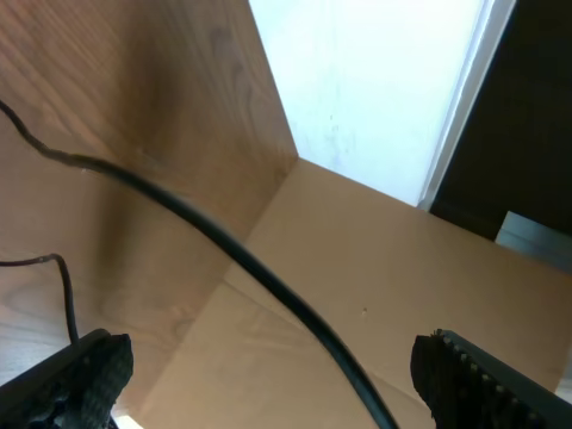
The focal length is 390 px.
When the surface at 305,400 and the surface at 397,62 are compared by camera distance, the farther is the surface at 305,400.
The distance between the lens and the surface at 341,316 is 0.941 meters.
Comparing the surface at 549,316 and the surface at 311,18, the smaller distance from the camera belongs to the surface at 311,18.
Of the surface at 74,283 and the surface at 449,199, the one farther from the camera is the surface at 449,199.
The segment joining the surface at 397,62 and the surface at 311,18 has a length of 0.147 meters.
The surface at 549,316 lies at a distance from the surface at 305,400 of about 0.571 meters.
